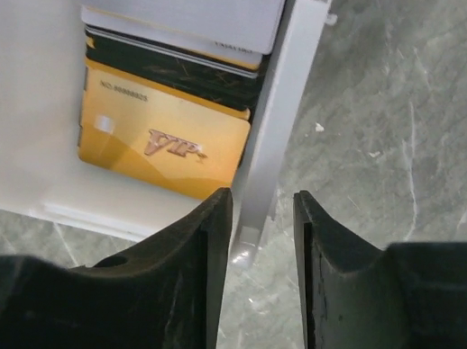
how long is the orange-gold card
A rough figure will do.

about 0.09 m

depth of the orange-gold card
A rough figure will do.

about 0.18 m

